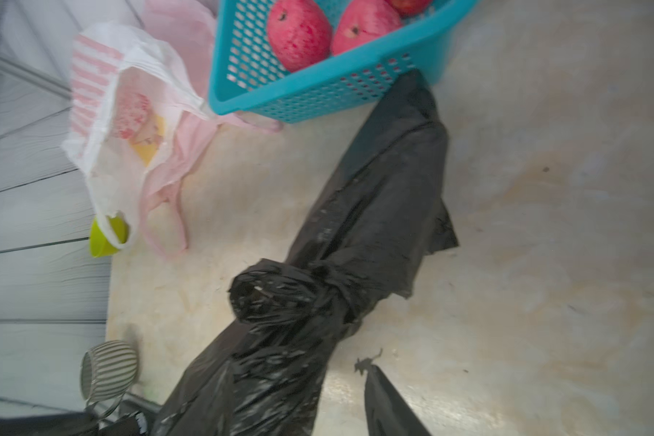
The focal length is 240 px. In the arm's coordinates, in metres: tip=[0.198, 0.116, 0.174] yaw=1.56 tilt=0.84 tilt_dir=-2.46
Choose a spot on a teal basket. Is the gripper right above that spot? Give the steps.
Teal basket: at (364, 79)
Where the gripper would land: (403, 312)
Gap right in the picture ~ -0.008 m
Gap up in the picture ~ 0.186 m
Picture right, in the arm's axes = (cos(yaw), sin(yaw)) = (cos(1.56), sin(1.56)) = (0.011, 1.000)
Picture up, in the arm's axes = (-sin(yaw), cos(yaw)) = (-1.000, 0.011)
Move = gap right * picture right + gap up * picture up = -0.008 * (0.011, 1.000) + 0.186 * (-1.000, 0.011) = (-0.186, -0.006) m
New position = tip + move = (0.198, 0.116) + (-0.186, -0.006) = (0.012, 0.110) m
Length of the move = sqrt((-0.186)**2 + (-0.006)**2) = 0.186 m
Lined up (within 0.02 m)? 0.186 >= 0.02, so no
